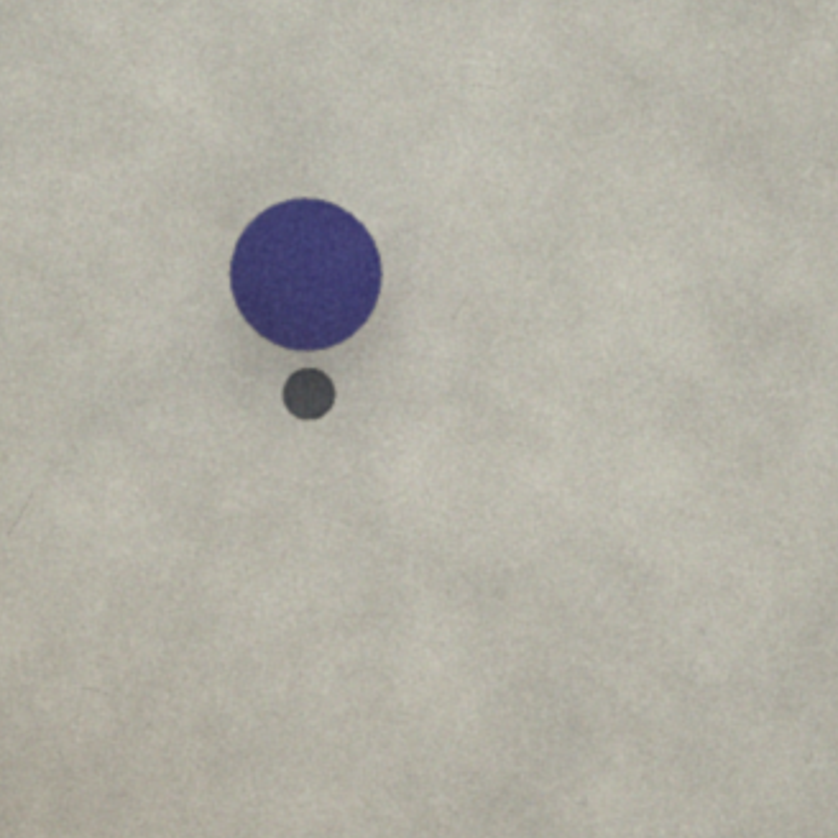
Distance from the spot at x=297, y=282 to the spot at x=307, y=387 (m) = 0.075
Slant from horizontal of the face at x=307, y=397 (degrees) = 0
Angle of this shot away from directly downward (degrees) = 5
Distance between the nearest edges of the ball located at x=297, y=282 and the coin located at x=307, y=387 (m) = 0.016
